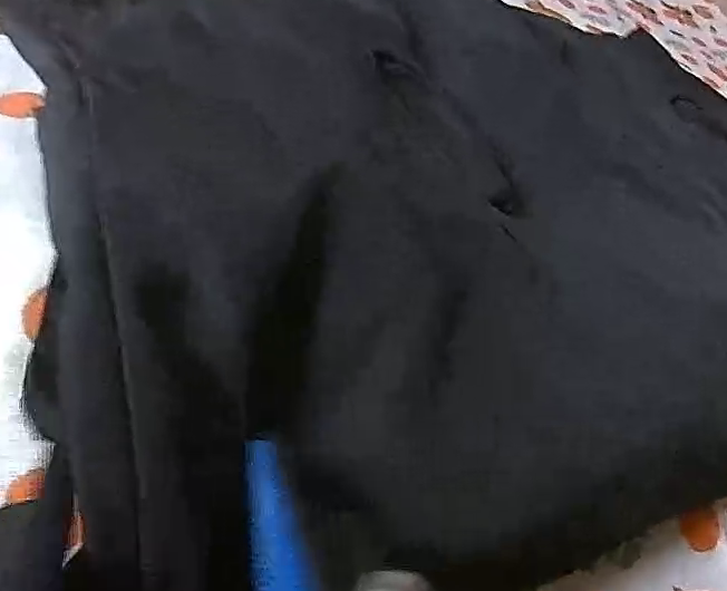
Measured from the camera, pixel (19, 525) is 8 cm away.
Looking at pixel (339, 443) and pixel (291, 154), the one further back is pixel (291, 154).
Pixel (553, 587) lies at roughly 16 cm from the camera.
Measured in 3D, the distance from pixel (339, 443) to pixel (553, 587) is 8 cm.
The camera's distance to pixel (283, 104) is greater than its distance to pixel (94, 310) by 9 cm.
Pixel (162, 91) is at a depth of 19 cm.
